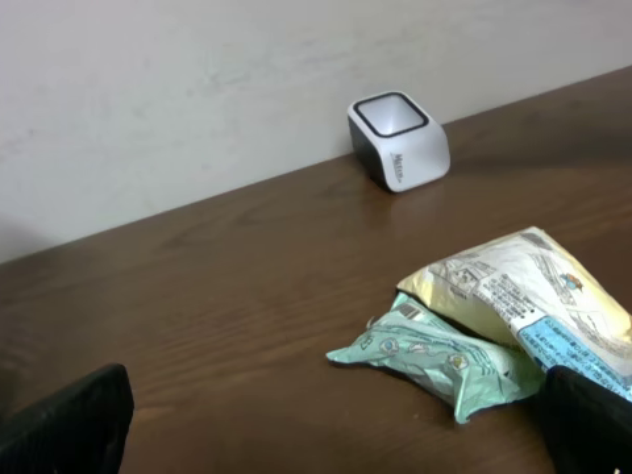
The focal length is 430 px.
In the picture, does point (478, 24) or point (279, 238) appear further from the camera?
point (478, 24)

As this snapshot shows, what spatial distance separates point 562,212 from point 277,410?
324 mm

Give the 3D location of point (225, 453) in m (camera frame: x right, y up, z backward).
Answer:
(-0.056, -0.134, -0.264)

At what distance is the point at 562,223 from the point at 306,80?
0.355m

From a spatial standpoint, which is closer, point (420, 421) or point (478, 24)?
point (420, 421)

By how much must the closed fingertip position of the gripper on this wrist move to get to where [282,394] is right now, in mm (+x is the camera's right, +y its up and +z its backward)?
(-25, -74, -199)

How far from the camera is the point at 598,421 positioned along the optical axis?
0.072 meters

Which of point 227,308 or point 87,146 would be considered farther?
point 87,146

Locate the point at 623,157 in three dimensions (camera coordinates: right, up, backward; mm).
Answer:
(351, 91, -472)

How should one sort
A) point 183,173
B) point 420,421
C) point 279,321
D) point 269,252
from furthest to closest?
point 183,173 > point 269,252 > point 279,321 > point 420,421

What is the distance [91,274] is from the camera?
47.7 centimetres

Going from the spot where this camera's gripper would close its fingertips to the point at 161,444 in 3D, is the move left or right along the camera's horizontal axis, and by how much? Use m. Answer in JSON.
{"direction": "left", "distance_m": 0.103}

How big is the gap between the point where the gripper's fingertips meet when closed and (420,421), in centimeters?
19.0

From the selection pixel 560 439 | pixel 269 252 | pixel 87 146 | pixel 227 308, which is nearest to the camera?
pixel 560 439

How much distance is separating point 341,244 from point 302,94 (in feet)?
0.795

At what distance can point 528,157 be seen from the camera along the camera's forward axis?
0.512m

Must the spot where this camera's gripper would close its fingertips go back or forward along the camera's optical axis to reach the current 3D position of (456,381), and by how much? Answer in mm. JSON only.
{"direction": "forward", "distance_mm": 145}

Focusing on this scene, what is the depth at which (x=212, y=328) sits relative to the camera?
1.196ft

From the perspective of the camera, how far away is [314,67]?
1.831 feet

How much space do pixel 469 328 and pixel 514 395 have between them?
47 mm

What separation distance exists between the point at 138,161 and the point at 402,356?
427 millimetres

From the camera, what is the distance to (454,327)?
0.282 m

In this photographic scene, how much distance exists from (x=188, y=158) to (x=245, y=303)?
260 mm

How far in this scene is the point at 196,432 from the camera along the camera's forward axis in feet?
0.923

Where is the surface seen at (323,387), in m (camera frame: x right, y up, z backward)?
(0.005, -0.103, -0.292)

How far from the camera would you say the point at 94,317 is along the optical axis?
0.410 metres

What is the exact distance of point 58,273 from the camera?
495 mm
